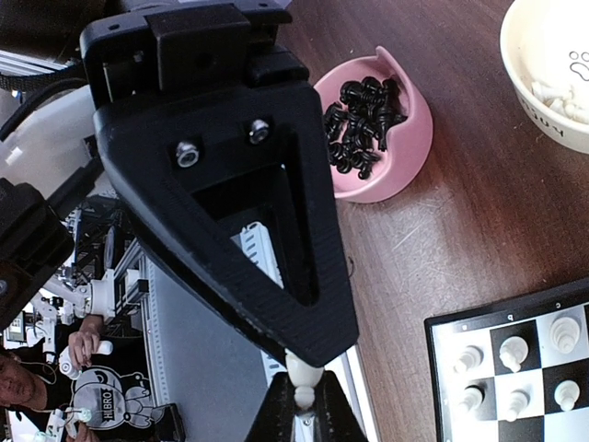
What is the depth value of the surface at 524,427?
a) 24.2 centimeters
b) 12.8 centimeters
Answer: b
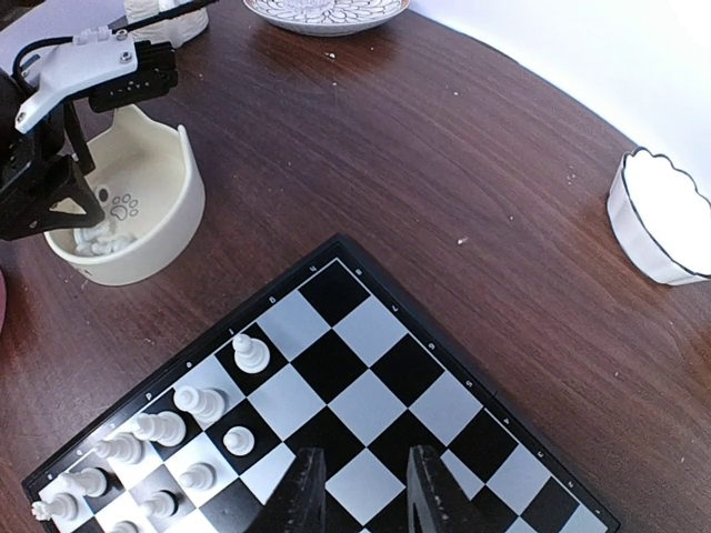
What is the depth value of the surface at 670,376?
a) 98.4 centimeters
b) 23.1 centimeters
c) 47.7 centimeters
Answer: b
